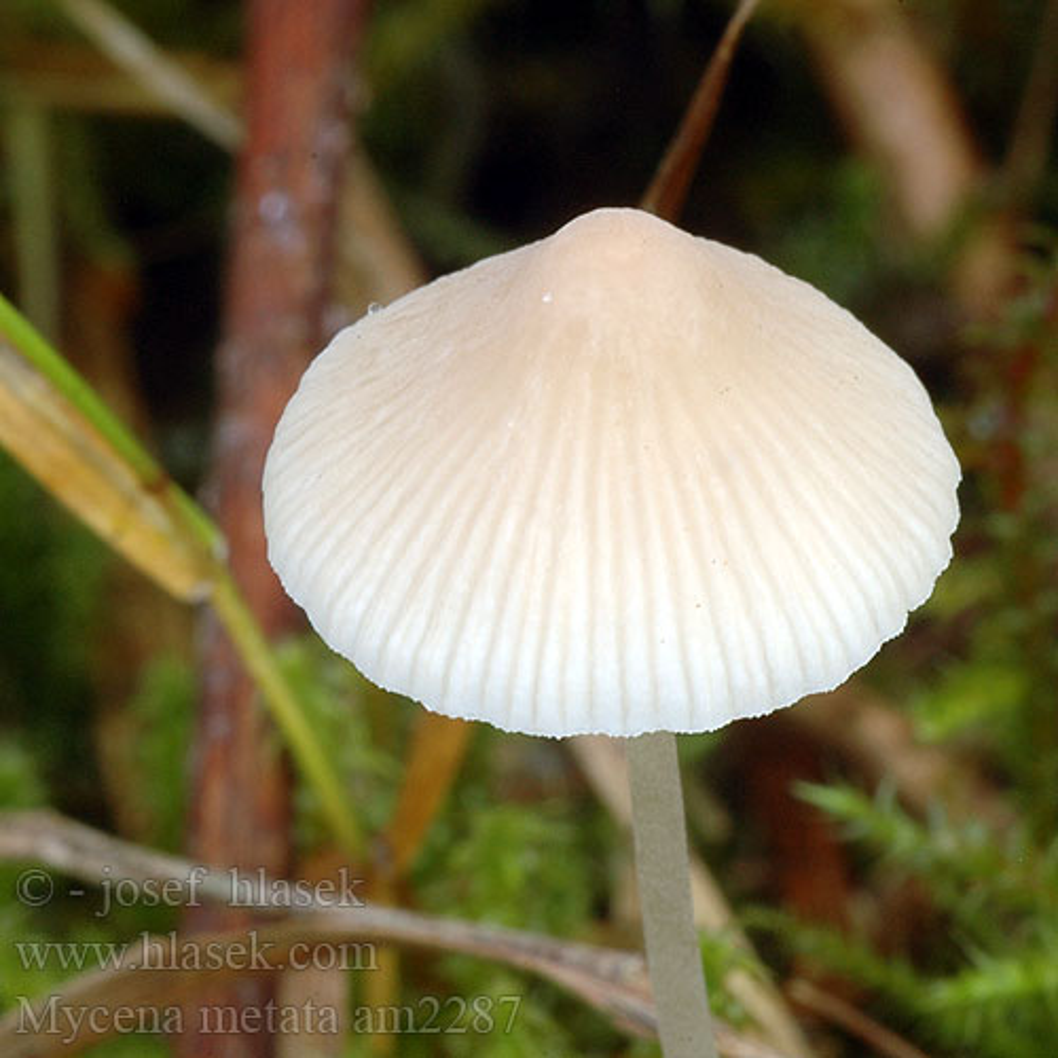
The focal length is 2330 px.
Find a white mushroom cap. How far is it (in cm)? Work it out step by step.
Pixel: (608, 489)
Edges: (265, 496), (957, 483)
Apparent size = sqrt((957 - 265)^2 + (496 - 483)^2) = 692 px
Real size ≈ 1.6 cm
Depth = focal length * real size / apparent size = 2330 * 1.6 / 692 = 5.4 cm
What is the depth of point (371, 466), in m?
0.06
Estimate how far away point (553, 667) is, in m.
0.05
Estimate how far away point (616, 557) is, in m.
0.05
